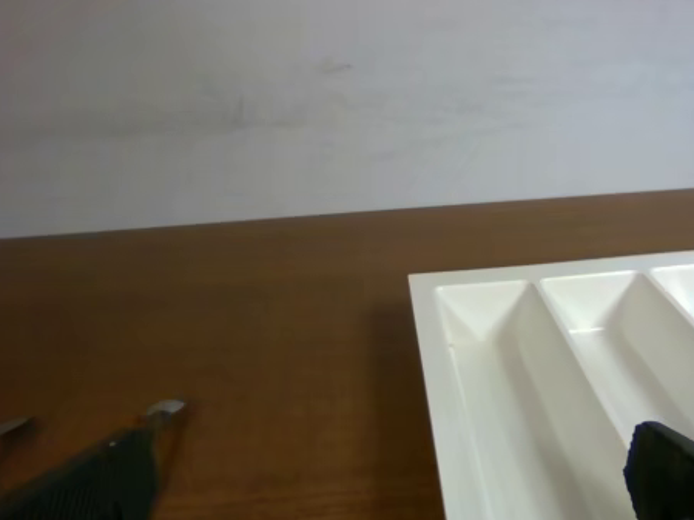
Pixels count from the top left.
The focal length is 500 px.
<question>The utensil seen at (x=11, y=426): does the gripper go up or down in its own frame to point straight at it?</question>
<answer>Down.</answer>
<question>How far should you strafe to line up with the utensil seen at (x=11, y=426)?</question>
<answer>25.9 centimetres left.</answer>
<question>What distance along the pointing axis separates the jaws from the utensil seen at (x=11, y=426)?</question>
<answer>18.3 centimetres.</answer>
